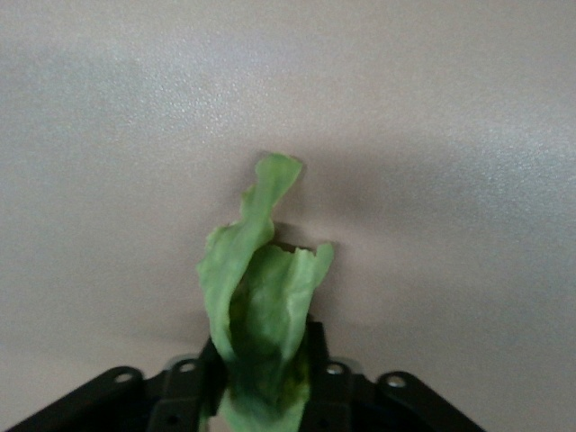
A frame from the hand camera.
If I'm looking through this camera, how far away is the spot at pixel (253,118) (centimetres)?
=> Roughly 14.2 centimetres from the viewpoint.
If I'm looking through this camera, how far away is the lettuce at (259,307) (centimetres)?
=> Roughly 12.9 centimetres from the viewpoint.
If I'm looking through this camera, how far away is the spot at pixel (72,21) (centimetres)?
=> Roughly 13.7 centimetres from the viewpoint.
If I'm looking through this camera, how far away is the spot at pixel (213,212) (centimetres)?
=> Roughly 15.2 centimetres from the viewpoint.
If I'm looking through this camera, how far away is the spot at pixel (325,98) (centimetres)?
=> Roughly 13.8 centimetres from the viewpoint.
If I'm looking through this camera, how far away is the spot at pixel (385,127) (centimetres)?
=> Roughly 13.9 centimetres from the viewpoint.
